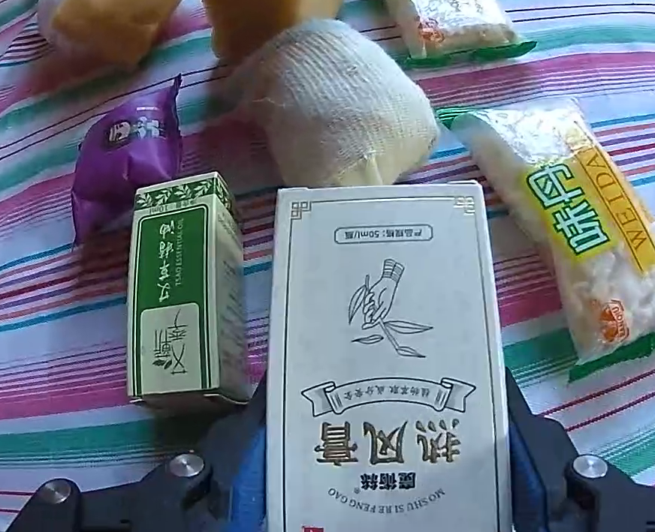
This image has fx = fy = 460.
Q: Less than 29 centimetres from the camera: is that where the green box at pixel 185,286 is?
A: yep
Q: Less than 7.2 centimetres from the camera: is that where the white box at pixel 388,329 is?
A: nope
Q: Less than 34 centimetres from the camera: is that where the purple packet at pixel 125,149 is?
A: yep
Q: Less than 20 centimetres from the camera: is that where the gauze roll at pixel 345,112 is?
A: yep
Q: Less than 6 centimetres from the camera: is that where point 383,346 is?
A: nope
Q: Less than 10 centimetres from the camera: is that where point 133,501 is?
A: yep
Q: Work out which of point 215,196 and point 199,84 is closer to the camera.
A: point 215,196
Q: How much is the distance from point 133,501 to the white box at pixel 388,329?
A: 6.4 centimetres
